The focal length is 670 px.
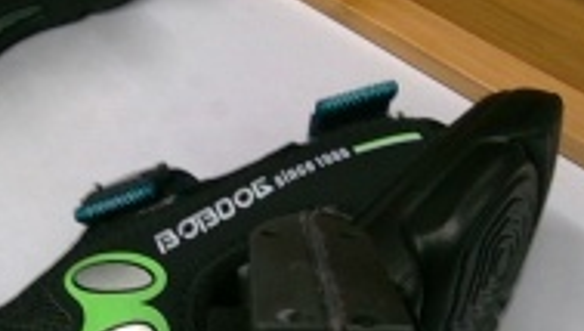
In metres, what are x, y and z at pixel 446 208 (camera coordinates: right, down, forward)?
(0.026, 0.008, 0.118)

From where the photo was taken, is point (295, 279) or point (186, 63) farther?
point (186, 63)

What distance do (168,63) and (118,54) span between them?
0.073 feet

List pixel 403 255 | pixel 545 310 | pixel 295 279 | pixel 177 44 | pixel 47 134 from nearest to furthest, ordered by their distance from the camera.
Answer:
pixel 295 279
pixel 403 255
pixel 545 310
pixel 47 134
pixel 177 44

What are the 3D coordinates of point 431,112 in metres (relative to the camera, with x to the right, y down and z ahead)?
(0.050, -0.019, 0.251)

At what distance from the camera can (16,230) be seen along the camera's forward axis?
0.22 meters

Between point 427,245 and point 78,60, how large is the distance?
8.03 inches

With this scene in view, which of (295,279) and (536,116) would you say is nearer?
(295,279)

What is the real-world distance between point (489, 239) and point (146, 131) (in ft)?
0.49

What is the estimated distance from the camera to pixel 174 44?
0.913 feet

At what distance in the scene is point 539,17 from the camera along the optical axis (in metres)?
0.28

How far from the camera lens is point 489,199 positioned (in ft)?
0.41

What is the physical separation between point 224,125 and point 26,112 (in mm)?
79

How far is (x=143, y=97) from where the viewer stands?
0.26 m

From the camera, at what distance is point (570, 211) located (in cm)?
22.3

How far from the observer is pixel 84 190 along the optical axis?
231 millimetres

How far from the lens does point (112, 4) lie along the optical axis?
29.0 centimetres

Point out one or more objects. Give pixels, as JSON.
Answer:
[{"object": "sandal", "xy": [202, 298]}]
